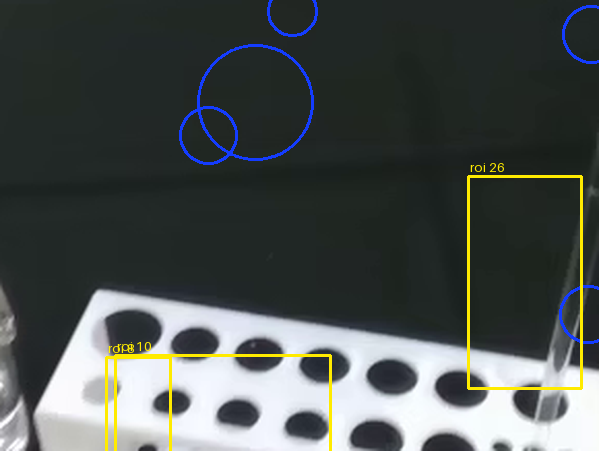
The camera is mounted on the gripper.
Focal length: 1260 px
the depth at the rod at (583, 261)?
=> ~43.6 centimetres
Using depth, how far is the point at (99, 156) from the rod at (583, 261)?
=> ~40.8 centimetres
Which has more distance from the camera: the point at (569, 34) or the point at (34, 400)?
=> the point at (569, 34)
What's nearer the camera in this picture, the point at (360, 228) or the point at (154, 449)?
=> the point at (154, 449)
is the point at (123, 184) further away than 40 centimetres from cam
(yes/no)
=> yes
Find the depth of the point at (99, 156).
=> ~77.5 centimetres
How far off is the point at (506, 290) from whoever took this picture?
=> ~68.5 centimetres
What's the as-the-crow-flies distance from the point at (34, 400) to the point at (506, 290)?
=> ~25.5 centimetres
